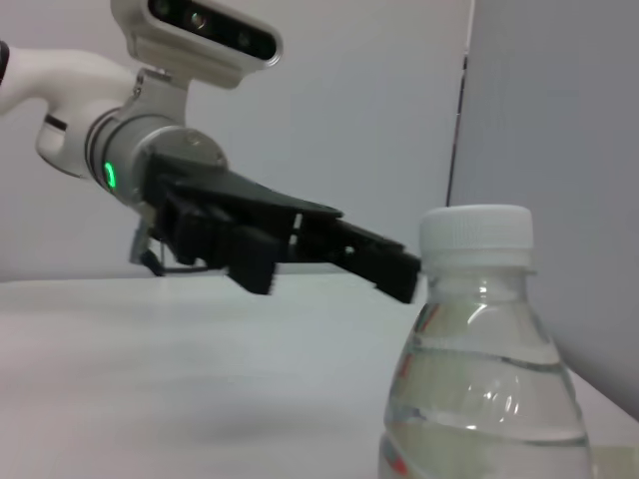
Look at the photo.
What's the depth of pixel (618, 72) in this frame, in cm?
58.8 cm
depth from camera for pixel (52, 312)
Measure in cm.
64.9 cm
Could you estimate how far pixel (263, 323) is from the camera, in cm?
66.0 cm
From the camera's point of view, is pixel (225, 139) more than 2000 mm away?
No
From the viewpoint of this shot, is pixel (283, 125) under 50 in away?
Yes
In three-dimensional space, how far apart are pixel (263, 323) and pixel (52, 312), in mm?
223 mm
